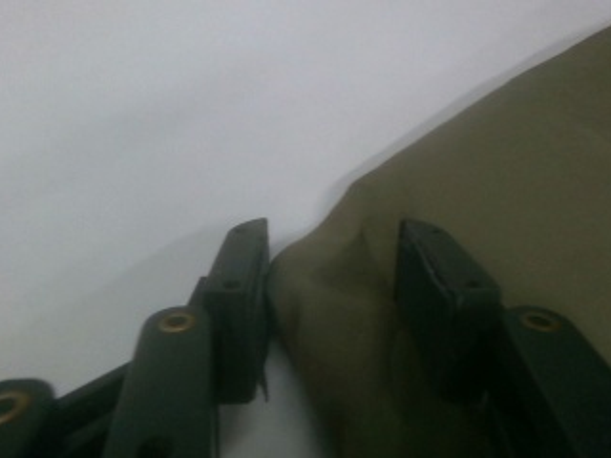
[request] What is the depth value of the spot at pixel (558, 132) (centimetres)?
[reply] 14.3 cm.
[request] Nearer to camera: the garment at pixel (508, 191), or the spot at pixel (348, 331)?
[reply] The spot at pixel (348, 331).
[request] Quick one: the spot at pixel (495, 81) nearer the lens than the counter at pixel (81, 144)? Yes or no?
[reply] No.
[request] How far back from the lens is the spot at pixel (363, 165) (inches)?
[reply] 5.4 in.
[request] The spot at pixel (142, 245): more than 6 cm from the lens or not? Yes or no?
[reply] Yes.
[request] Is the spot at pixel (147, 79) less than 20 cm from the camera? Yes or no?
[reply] Yes.
